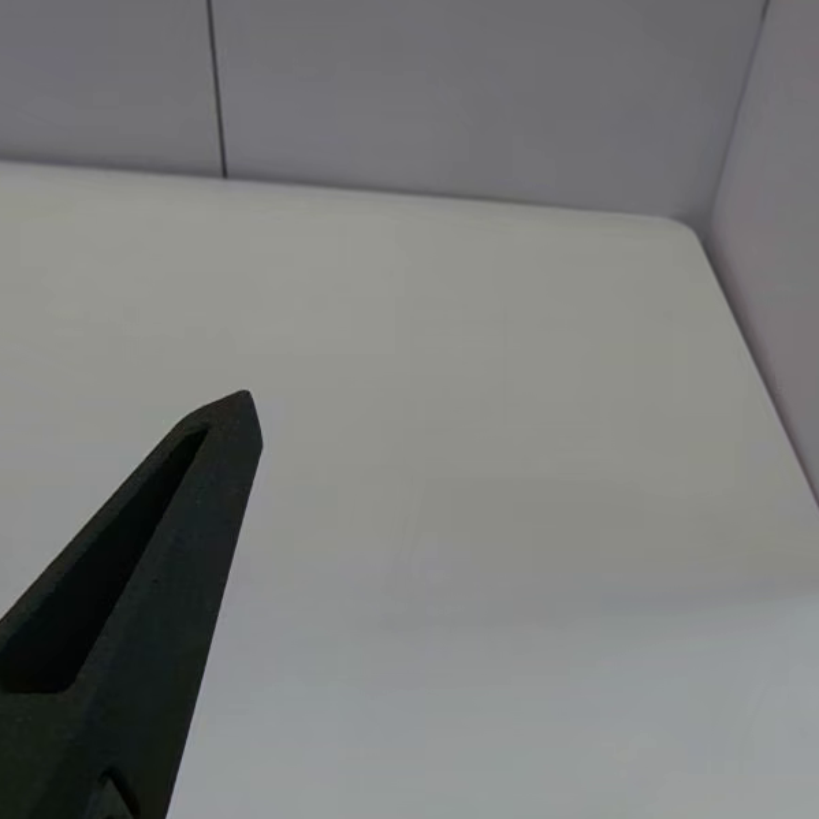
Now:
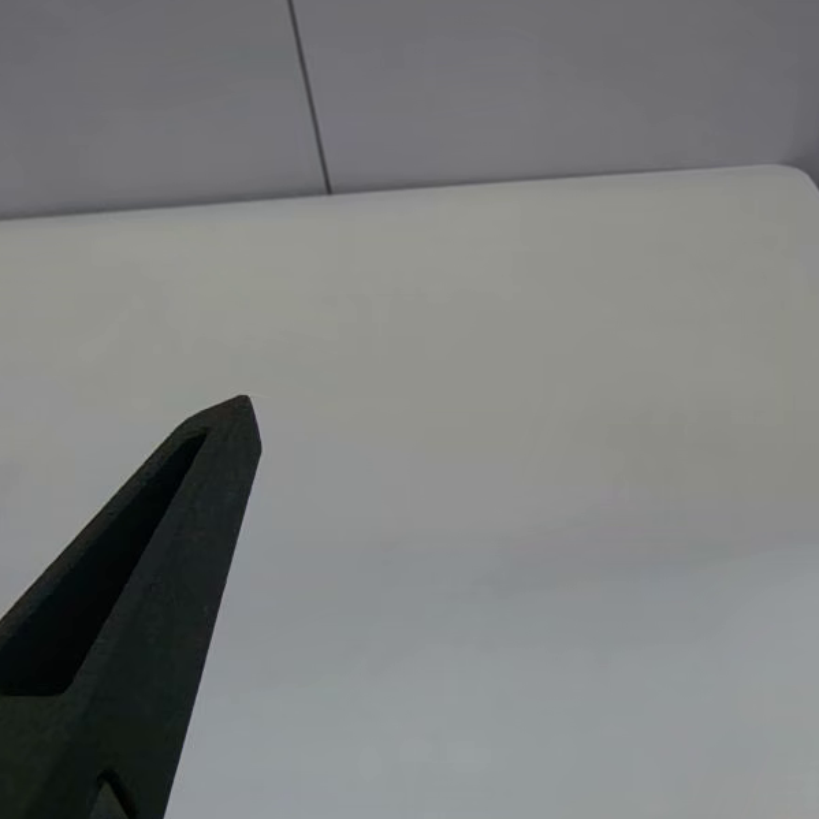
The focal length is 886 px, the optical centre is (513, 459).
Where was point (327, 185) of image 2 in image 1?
[223, 168]
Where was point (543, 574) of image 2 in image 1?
[407, 619]
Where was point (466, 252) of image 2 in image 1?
[362, 266]
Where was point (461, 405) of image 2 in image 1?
[342, 431]
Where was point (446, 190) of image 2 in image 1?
[347, 194]
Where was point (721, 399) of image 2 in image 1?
[591, 457]
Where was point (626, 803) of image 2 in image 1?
out of view
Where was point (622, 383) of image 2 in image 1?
[501, 428]
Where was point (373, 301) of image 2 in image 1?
[263, 306]
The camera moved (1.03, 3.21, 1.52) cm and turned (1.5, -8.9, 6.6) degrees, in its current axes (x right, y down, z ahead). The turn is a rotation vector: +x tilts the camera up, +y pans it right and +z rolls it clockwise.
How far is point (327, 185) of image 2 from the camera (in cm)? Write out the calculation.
Match in image 1: (223, 168)
Lens distortion: small
Corrected for the turn = (223, 168) rotated by (-1.5, 8.9, -6.6) degrees = (342, 230)
Disparity in y = 230 − 185 = 45 px
Pixels from centre = 230 − 459 = -229 px
Depth = (focal length × move down − pixels from centre × move ahead) ÷ disparity = (886 × 3.21 − (-229) × 1.52) ÷ 45 = (2844.06 − (-348.08)) ÷ 45 = 3192.14 ÷ 45 = 70.9 cm
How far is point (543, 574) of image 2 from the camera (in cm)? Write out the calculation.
Match in image 1: (407, 619)
Lens distortion: small
Corrected for the turn = (407, 619) rotated by (-1.5, 8.9, -6.6) degrees = (565, 645)
Disparity in y = 645 − 574 = 71 px
Pixels from centre = 645 − 459 = 186 px
Depth = (focal length × move down − pixels from centre × move ahead) ÷ disparity = (886 × 3.21 − 186 × 1.52) ÷ 71 = (2844.06 − 282.72) ÷ 71 = 2561.34 ÷ 71 = 36.1 cm
